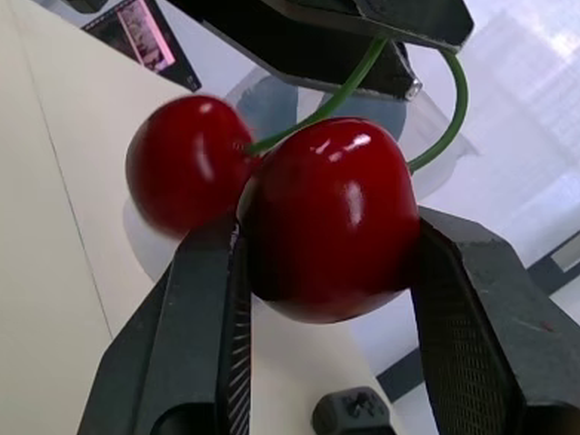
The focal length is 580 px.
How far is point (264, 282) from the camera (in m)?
0.093
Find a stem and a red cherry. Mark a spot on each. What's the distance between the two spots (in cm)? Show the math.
Stem: pixel (365, 67), depth: about 10.4 cm
Red cherry: pixel (328, 211), depth: about 8.6 cm
Offset across the image: about 2.6 cm
Depth offset = 10.4 - 8.6 = 1.8 cm
Total distance = sqrt(offset across the image^2 + depth offset^2) = sqrt(2.6^2 + 1.8^2) = 3.2 cm
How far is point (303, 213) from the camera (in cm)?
8.7
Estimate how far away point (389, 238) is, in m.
0.087
